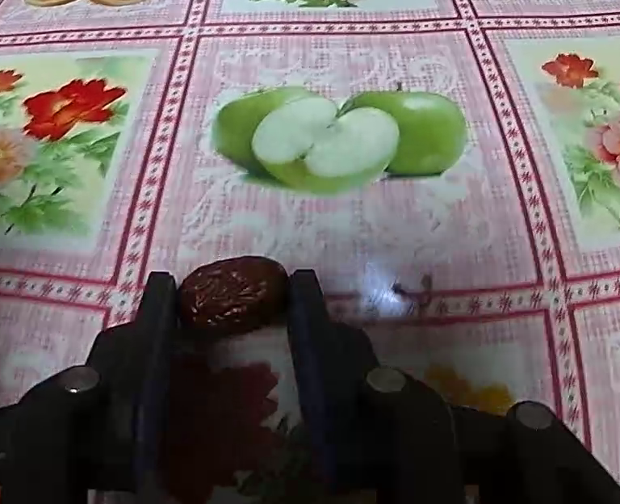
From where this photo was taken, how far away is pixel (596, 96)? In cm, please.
From the viewpoint of this photo, pixel (596, 96) is 14.0 centimetres away.
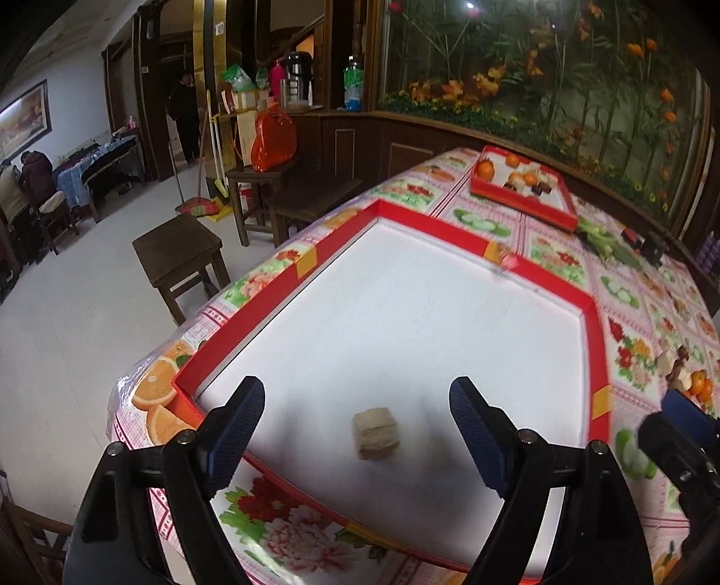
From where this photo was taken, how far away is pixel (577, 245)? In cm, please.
From the viewpoint of this photo, pixel (577, 245) is 29.2 centimetres away.
